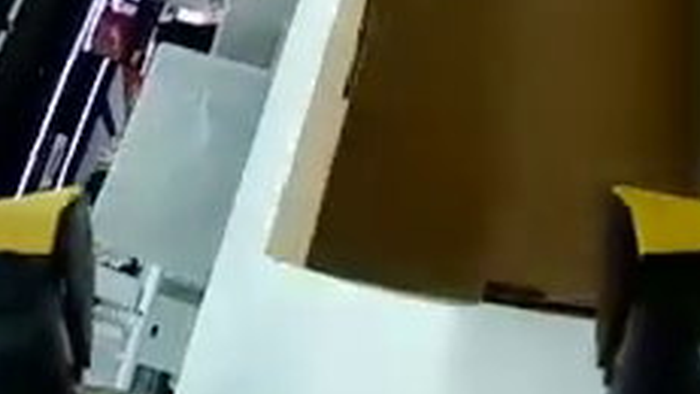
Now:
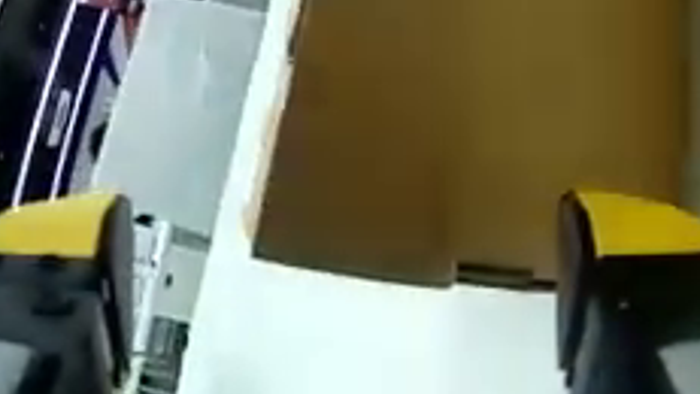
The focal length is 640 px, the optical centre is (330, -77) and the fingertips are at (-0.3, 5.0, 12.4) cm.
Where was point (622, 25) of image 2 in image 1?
[633, 66]
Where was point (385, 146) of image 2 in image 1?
[420, 166]
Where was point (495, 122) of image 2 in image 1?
[519, 146]
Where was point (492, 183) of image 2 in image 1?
[520, 205]
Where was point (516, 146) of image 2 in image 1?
[539, 166]
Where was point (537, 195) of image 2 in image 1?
[558, 217]
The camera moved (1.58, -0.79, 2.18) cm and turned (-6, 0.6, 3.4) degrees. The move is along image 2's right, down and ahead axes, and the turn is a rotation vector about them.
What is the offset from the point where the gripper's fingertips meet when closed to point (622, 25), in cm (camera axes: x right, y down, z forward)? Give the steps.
Same point in image 1: (633, 66)
Lens distortion: too large to triangulate
Estimated depth ≈ 16.3 cm
Right of the camera ≈ 8.1 cm
Down from the camera ≈ 2.8 cm
Offset = (right, down, depth) - fingertips = (8.1, 2.8, 16.3) - (-0.3, 5.0, 12.4) = (8.4, -2.2, 3.9) cm
Is that point where the fingertips would close? no
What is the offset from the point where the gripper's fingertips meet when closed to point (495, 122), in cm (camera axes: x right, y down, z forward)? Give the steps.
Same point in image 1: (519, 146)
Lens distortion: too large to triangulate
Estimated depth ≈ 13.9 cm
Right of the camera ≈ 3.8 cm
Down from the camera ≈ 4.6 cm
Offset = (right, down, depth) - fingertips = (3.8, 4.6, 13.9) - (-0.3, 5.0, 12.4) = (4.1, -0.4, 1.5) cm
Is that point where the fingertips would close? maybe
